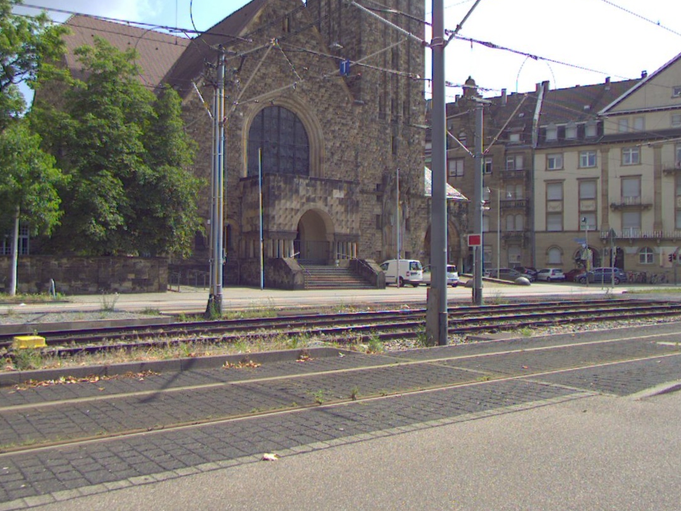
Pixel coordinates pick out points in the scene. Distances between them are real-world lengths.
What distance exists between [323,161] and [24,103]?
73.5 feet

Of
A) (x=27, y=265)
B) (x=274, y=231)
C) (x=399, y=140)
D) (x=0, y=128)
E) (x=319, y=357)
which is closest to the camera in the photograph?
(x=319, y=357)

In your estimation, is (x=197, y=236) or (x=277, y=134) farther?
(x=277, y=134)

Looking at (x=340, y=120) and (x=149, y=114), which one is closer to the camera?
(x=149, y=114)

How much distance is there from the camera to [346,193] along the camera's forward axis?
42.2 meters

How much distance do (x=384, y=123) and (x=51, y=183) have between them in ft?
95.5

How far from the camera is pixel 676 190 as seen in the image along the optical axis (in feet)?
241

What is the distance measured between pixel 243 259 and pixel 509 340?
30.2m

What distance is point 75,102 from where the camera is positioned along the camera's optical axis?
2958 cm

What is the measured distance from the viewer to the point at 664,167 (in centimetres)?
7362

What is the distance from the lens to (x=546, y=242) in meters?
78.7

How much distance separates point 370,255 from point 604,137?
40824 mm

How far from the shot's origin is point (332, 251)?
41.6 m

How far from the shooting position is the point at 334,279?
38.6 meters

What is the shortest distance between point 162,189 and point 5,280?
8457 mm

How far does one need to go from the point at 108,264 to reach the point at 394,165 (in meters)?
27.5

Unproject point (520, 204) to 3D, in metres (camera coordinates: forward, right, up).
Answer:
(79.37, 21.49, 5.95)

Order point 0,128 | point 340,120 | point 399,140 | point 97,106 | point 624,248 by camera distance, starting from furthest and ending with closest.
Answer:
point 624,248 > point 399,140 > point 340,120 > point 97,106 > point 0,128

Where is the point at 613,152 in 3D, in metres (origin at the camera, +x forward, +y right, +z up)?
(76.02, 30.74, 11.32)

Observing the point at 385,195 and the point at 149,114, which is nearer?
the point at 149,114

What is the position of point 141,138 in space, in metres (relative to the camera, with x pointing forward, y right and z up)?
(30.63, -10.16, 5.76)

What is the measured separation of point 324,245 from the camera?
144 feet

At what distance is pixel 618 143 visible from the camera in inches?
2985
